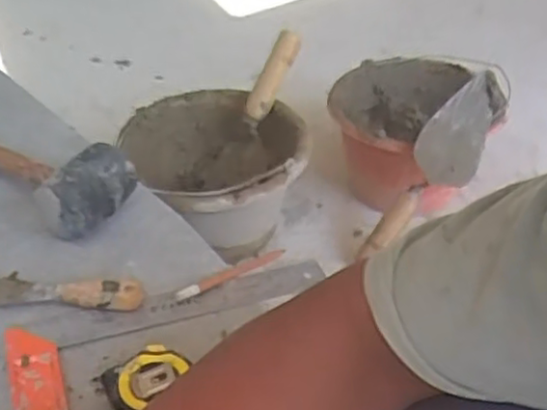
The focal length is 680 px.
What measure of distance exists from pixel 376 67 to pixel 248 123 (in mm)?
228

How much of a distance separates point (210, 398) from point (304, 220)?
0.680 meters

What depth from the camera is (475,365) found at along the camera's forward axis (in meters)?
0.303

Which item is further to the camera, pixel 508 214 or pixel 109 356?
pixel 109 356

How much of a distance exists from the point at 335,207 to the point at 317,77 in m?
0.457

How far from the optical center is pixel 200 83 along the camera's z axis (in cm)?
138.8

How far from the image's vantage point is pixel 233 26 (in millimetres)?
1454

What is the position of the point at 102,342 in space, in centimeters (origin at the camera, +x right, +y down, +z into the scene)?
(-14.9, 12.0, 58.3)

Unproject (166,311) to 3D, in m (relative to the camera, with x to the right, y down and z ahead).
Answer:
(-0.099, 0.098, 0.619)

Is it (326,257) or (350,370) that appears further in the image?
(326,257)

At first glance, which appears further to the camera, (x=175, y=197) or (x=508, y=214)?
(x=175, y=197)

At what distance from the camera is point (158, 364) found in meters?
0.522

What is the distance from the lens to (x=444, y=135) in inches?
35.38

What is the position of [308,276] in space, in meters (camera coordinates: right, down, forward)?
(0.033, 0.070, 0.669)

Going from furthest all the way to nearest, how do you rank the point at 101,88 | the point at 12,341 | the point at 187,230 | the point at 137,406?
the point at 101,88 > the point at 187,230 > the point at 12,341 > the point at 137,406

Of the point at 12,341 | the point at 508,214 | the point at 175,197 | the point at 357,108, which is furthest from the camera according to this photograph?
the point at 357,108

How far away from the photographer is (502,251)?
29.4 cm

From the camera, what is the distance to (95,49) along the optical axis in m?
1.352

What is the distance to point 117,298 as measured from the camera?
61.1cm

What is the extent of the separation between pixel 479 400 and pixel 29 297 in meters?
0.437

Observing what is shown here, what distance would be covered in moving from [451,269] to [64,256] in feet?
1.532

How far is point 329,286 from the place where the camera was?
1.205 ft

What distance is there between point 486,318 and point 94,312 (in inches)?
16.12
